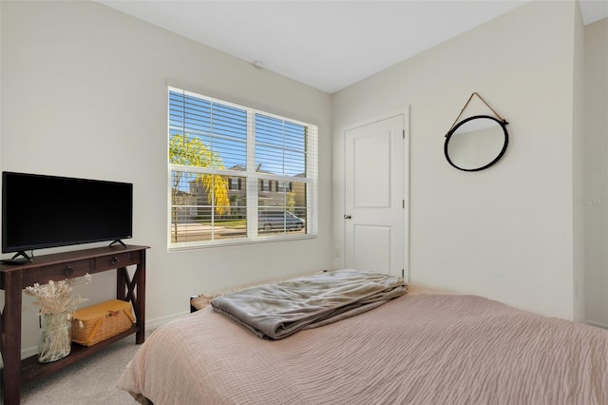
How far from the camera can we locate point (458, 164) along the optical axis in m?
2.61

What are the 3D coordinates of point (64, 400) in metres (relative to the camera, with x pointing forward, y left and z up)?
(1.54, 1.30, -1.08)

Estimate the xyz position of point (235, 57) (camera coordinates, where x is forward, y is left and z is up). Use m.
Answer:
(2.97, 0.72, 1.52)

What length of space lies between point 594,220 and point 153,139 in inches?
150

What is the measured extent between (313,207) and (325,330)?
2647 millimetres

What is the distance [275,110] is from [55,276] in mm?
2508

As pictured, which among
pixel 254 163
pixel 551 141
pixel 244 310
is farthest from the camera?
pixel 254 163

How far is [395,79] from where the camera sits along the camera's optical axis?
313cm

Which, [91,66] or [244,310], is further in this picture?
[91,66]

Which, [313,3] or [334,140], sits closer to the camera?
[313,3]

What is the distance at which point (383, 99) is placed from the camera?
3262mm

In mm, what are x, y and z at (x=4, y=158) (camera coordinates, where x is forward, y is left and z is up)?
(1820, 1926, 284)

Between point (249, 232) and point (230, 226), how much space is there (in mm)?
240

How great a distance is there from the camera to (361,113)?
3.50 m

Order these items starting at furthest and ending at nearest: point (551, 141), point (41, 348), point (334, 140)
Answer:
1. point (334, 140)
2. point (551, 141)
3. point (41, 348)

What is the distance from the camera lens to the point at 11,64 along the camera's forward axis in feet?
6.05

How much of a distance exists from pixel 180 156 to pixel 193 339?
1.98m

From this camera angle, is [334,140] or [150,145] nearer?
[150,145]

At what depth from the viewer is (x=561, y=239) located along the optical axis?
2.06 metres

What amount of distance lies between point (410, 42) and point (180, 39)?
2.18 meters

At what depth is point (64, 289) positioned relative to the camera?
5.63ft

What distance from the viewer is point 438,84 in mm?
2773

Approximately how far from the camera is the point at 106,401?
1.54 meters
